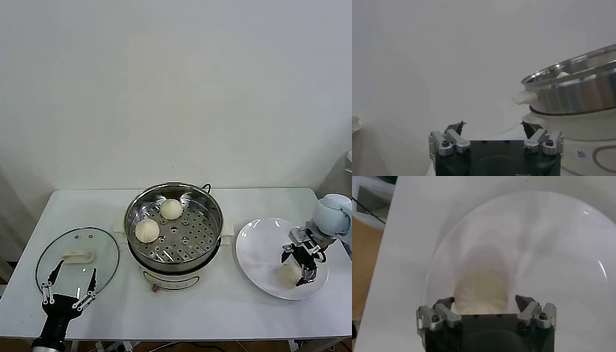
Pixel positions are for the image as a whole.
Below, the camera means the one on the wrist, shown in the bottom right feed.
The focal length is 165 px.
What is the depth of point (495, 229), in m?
0.247
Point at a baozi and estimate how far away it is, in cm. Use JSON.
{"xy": [480, 292], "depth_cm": 26.9}
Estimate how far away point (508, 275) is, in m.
0.257
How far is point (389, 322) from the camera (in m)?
0.263
